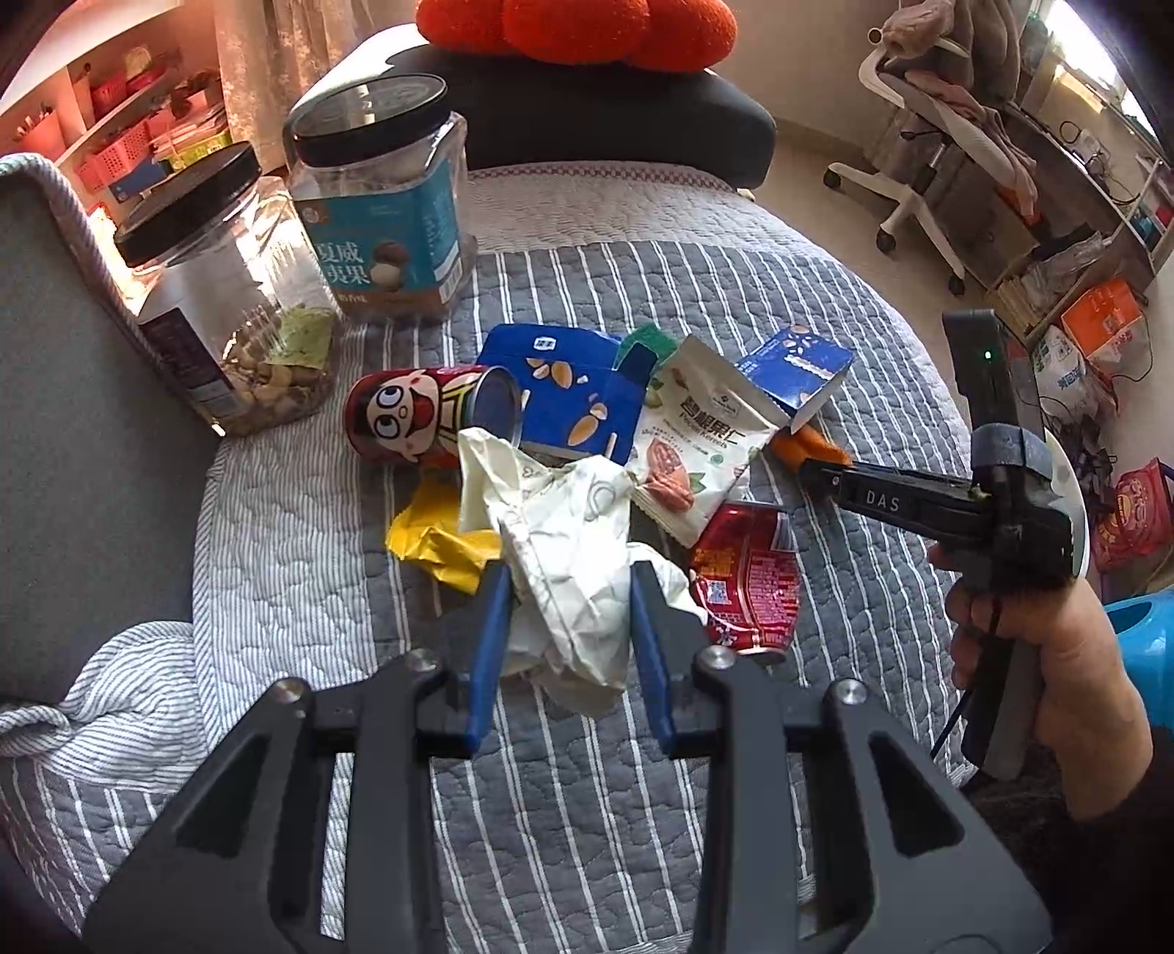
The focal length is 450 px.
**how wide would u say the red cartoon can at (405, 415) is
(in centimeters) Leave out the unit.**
4.7

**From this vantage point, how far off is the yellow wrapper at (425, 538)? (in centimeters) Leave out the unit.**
19.3

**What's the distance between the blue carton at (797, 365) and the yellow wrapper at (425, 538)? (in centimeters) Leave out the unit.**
25.4

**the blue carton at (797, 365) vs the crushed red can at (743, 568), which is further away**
blue carton

